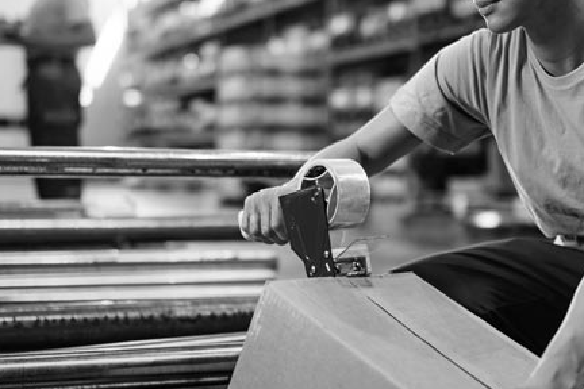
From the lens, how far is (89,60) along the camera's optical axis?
1794cm

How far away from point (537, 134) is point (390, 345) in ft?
1.85

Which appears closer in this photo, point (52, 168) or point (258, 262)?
point (52, 168)

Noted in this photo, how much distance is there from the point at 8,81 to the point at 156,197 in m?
6.89

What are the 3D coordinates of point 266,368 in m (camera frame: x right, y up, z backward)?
(-0.04, -0.25, -1.36)

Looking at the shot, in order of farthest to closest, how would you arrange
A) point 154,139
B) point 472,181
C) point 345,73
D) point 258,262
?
point 154,139 > point 345,73 > point 472,181 > point 258,262

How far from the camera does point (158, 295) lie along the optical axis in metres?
2.74

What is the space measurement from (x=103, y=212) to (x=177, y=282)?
1680mm

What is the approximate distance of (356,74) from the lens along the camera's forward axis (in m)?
10.9

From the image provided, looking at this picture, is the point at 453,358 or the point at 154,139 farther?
the point at 154,139

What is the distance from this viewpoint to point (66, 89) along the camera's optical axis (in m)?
5.12

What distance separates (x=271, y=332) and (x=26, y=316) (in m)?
0.92

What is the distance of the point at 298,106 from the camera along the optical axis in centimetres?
1069

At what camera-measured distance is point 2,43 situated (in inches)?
228

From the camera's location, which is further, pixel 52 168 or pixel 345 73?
pixel 345 73

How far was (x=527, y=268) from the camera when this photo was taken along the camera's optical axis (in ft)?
5.60

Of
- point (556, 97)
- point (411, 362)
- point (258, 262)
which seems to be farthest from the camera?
point (258, 262)

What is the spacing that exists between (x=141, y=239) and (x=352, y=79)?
7367mm

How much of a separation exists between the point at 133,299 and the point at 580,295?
150 cm

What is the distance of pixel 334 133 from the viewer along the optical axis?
10.6m

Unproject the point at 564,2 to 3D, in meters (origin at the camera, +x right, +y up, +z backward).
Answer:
(0.43, 0.31, -1.50)

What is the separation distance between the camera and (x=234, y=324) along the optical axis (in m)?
2.20

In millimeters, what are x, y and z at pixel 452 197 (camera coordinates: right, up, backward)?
(1335, -28, -7924)
